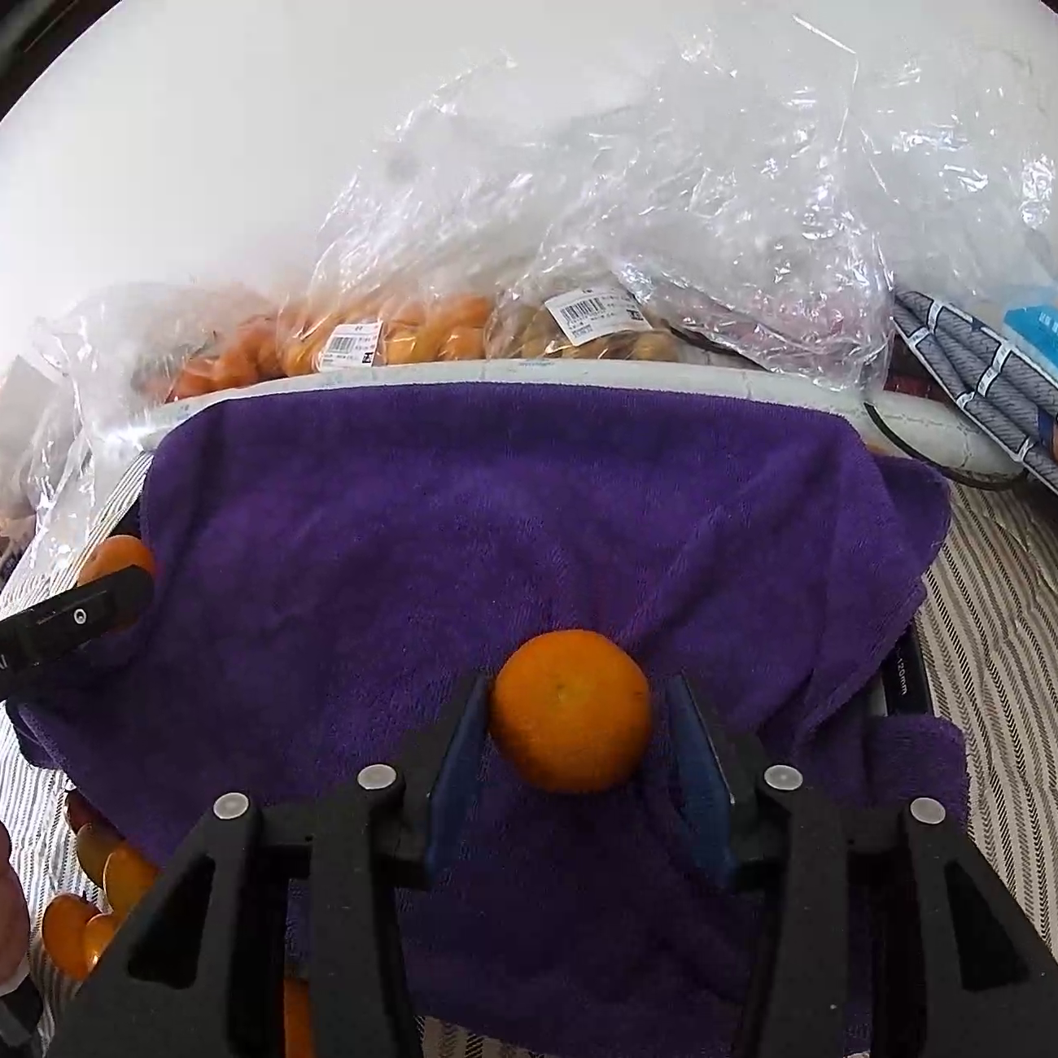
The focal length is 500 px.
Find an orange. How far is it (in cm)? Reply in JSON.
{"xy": [571, 699], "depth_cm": 9.3}
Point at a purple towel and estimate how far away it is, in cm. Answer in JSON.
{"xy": [350, 548], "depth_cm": 18.7}
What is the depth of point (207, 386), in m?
0.28
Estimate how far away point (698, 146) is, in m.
0.21
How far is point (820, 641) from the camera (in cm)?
13.9
